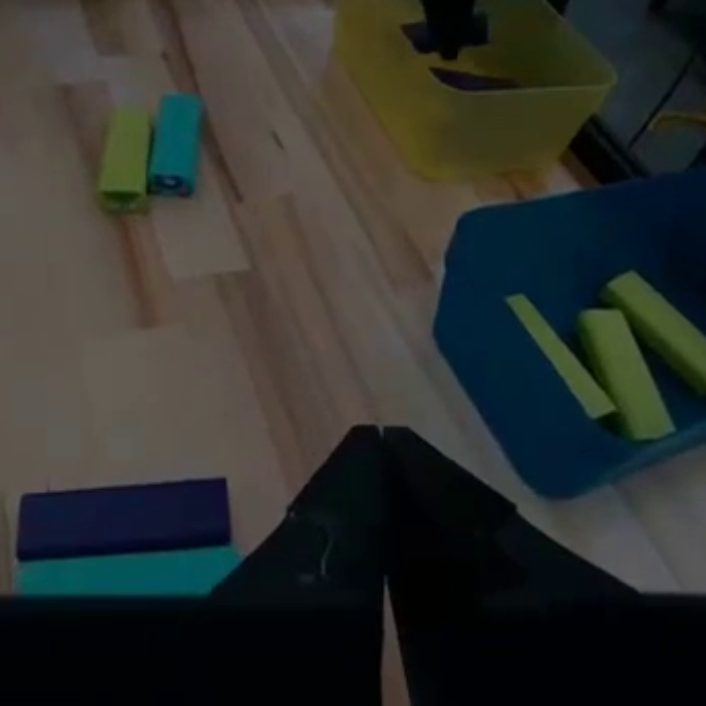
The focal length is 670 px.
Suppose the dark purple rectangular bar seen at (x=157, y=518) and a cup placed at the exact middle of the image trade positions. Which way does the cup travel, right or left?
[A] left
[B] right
[A]
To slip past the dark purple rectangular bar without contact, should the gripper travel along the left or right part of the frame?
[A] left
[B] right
[B]
